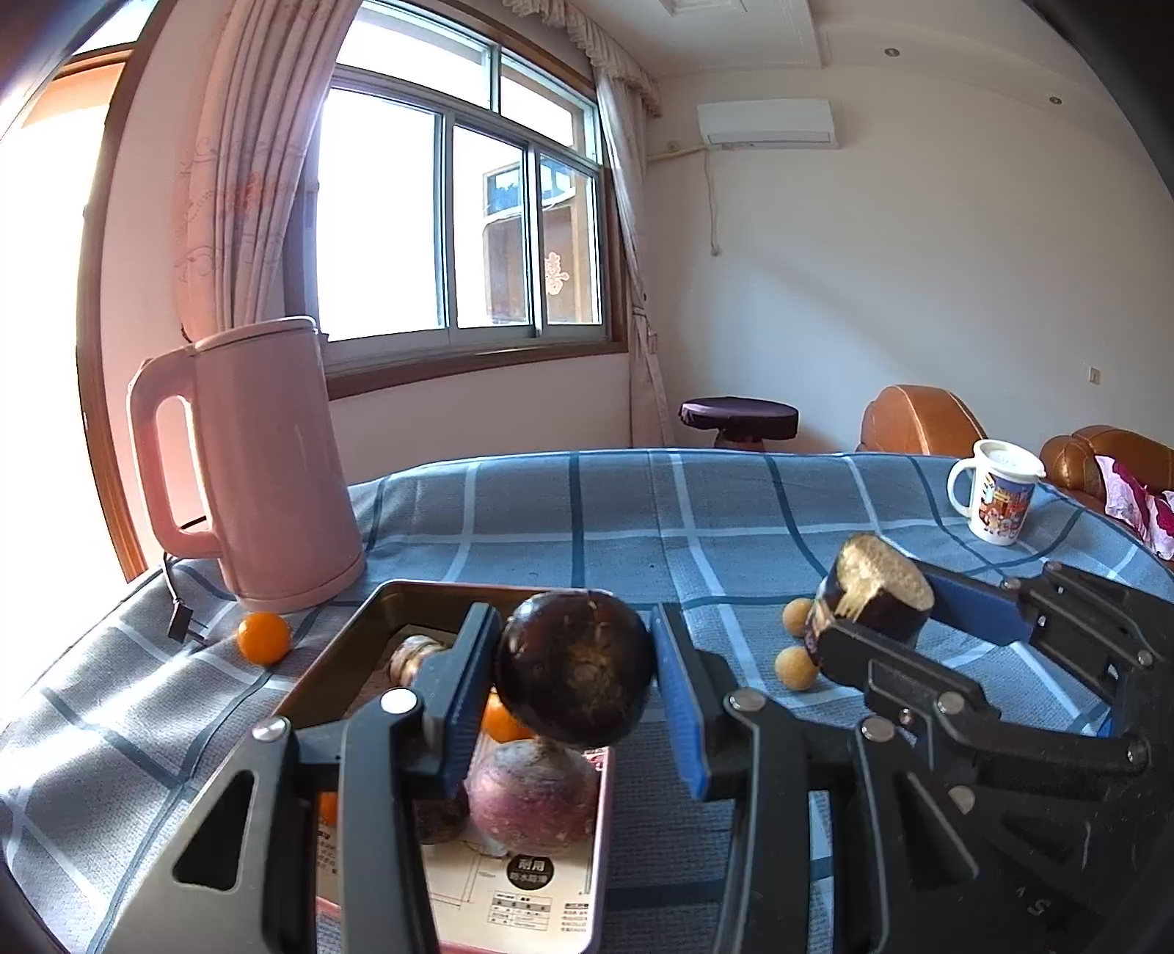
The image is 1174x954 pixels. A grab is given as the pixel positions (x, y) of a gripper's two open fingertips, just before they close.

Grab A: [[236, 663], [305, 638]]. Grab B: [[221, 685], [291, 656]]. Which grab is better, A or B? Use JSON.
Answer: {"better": "A", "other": "slips"}

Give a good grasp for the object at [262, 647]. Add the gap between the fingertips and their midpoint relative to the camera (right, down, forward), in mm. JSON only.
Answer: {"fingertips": [[222, 665], [317, 629]], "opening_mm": 81, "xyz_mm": [-212, 101, 248]}

